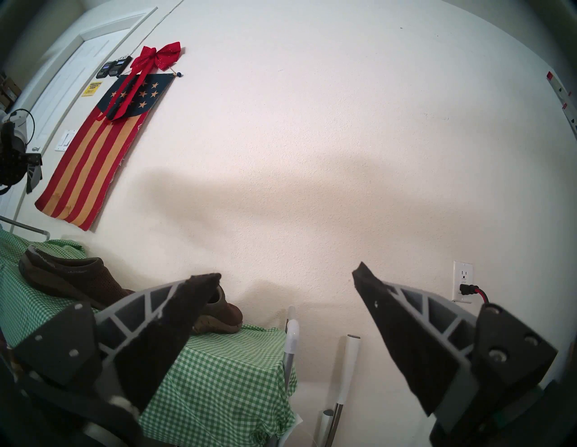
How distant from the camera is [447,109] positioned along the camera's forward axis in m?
0.73

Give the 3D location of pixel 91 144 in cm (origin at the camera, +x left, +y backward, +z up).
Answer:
(77.2, -74.4, 29.5)

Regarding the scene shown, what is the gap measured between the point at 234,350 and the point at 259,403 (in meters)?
0.08

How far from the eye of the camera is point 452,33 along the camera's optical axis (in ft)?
3.00

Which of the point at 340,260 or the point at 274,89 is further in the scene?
the point at 274,89

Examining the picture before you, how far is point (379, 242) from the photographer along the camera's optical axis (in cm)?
59.1

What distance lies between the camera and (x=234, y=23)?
37.34 inches

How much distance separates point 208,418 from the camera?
201 millimetres

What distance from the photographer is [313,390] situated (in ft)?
1.58

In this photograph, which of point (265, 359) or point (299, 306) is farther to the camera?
point (299, 306)

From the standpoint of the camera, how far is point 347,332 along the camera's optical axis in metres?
0.52

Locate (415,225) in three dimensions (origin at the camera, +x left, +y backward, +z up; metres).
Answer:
(-0.372, -0.601, -0.019)

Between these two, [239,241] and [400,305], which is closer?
[400,305]

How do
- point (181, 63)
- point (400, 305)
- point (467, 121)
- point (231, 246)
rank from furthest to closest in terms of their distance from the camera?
1. point (181, 63)
2. point (467, 121)
3. point (231, 246)
4. point (400, 305)

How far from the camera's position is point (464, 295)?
20.99 inches

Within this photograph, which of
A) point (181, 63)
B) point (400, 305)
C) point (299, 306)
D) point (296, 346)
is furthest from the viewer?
point (181, 63)

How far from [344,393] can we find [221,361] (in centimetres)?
37.9

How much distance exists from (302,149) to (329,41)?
60.2cm

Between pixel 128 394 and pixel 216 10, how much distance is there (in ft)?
5.21

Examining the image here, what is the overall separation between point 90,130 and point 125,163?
306 millimetres

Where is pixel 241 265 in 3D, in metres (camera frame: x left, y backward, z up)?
(0.118, -0.586, -0.126)

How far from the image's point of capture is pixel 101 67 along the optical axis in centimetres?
94.1

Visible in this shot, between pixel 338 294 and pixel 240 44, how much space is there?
42.61 inches
